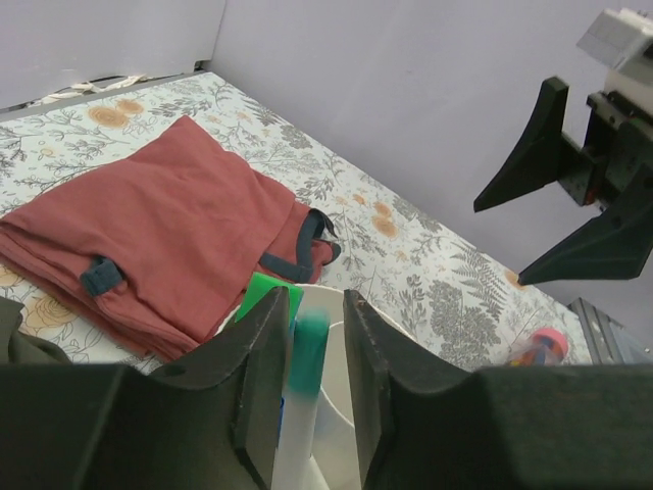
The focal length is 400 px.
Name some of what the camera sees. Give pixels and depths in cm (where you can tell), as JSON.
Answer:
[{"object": "green cap", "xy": [251, 293]}, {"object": "teal cap", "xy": [308, 351], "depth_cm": 13.6}]

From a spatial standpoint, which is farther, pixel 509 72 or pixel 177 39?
pixel 177 39

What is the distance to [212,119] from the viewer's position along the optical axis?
20.93 inches

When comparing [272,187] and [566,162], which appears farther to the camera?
[272,187]

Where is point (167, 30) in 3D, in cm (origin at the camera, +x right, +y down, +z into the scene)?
(-21.1, -30.5, 55.4)

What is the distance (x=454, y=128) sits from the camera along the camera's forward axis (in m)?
0.597

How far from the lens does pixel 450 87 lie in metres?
0.575

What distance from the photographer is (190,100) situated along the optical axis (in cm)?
54.2

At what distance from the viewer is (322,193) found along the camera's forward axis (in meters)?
0.529

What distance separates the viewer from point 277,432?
114mm

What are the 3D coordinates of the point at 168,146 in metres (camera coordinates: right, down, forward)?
(-0.143, -0.097, 0.380)

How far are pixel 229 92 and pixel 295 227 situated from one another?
31.6 centimetres

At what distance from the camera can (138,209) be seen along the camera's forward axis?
0.314 meters

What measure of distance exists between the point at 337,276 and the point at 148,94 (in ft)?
1.099

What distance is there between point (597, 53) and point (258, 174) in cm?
31.2

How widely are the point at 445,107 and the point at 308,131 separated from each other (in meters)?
0.221

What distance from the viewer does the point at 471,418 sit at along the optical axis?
1.35 inches

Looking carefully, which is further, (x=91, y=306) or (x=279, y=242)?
(x=279, y=242)
